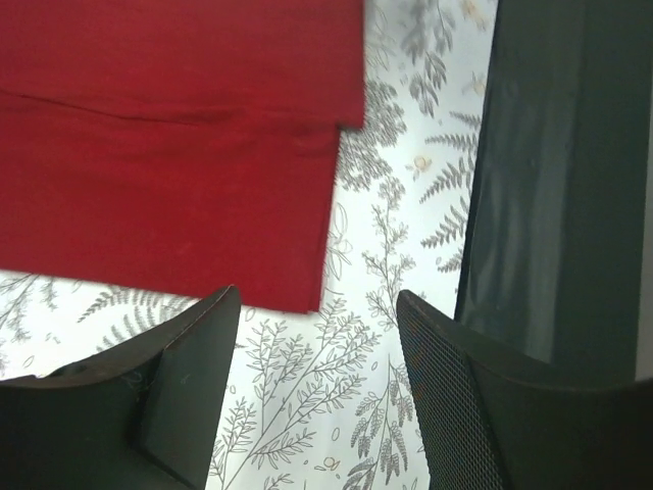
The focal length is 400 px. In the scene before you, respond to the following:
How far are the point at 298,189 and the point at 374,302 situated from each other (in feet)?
0.289

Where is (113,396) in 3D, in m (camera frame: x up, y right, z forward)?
(-0.023, -0.032, 0.061)

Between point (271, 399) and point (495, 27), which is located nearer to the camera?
point (271, 399)

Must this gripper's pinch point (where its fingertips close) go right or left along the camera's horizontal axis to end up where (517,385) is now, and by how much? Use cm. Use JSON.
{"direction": "right", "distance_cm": 3.2}

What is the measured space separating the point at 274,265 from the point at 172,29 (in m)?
0.176

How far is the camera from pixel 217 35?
10.70 inches

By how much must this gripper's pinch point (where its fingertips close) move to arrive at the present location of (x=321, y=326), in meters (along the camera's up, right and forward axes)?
(-0.031, 0.004, 0.103)

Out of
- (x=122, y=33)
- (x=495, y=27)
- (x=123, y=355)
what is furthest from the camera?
(x=495, y=27)

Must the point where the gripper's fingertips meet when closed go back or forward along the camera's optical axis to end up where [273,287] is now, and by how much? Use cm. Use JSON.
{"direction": "forward", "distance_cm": 10.1}

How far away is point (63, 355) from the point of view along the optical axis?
0.783 feet

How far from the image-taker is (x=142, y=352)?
85 millimetres

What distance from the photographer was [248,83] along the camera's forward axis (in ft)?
0.876

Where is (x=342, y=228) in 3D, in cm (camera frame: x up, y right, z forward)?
(1.3, 1.6, 26.2)

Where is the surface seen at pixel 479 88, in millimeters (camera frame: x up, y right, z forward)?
(115, 115, 284)

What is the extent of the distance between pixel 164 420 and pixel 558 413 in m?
0.070

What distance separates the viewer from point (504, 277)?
26.4 centimetres

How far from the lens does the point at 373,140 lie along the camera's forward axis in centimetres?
27.3

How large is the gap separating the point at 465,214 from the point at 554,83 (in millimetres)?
123

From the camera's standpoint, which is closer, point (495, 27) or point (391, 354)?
point (391, 354)

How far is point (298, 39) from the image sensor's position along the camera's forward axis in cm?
27.6

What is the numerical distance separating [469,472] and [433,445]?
2.4cm

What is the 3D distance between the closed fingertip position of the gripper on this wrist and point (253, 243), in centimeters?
11.4

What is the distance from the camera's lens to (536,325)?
0.856 ft

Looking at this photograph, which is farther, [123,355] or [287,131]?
[287,131]

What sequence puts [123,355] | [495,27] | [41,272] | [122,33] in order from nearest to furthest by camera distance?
[123,355]
[41,272]
[122,33]
[495,27]

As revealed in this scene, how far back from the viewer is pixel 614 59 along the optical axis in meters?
0.294

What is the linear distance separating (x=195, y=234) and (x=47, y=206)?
94mm
